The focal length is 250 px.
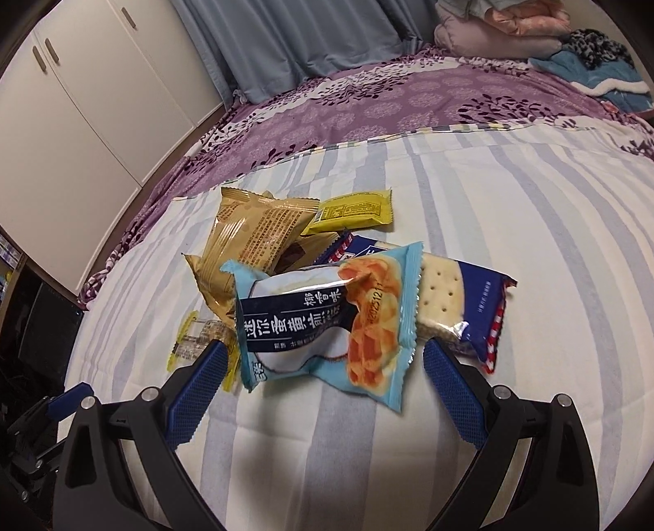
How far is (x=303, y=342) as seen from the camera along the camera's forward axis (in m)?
0.11

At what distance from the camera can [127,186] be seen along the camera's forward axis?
0.64 metres

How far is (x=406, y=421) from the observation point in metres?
0.10

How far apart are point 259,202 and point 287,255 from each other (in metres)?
0.04

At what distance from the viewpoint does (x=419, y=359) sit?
0.12 metres

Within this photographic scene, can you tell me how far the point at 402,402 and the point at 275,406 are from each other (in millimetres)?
75

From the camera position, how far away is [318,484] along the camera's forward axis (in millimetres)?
95

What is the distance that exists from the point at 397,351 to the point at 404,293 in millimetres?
27

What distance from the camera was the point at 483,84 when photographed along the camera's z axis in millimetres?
481

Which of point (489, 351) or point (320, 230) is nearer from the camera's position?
point (489, 351)

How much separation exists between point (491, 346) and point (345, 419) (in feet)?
0.27

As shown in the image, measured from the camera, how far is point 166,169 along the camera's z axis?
0.80 m

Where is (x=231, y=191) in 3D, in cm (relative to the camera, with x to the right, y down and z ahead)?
(-7.5, -5.8, 18.2)

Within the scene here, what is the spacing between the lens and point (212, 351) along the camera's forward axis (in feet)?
0.32

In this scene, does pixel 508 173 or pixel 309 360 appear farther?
pixel 508 173

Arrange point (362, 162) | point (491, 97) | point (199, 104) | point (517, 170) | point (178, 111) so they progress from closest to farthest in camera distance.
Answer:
point (517, 170) < point (362, 162) < point (491, 97) < point (178, 111) < point (199, 104)

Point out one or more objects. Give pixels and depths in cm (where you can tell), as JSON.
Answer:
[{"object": "dark-blue cracker pack", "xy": [462, 307], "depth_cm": 10.9}, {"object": "yellow packet", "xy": [351, 212], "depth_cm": 20.0}, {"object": "light-blue packet", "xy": [330, 319], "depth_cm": 11.5}, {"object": "clear yellow-edged packet", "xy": [199, 339]}]

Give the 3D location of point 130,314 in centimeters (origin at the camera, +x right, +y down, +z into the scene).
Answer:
(-28.8, 7.1, 28.3)
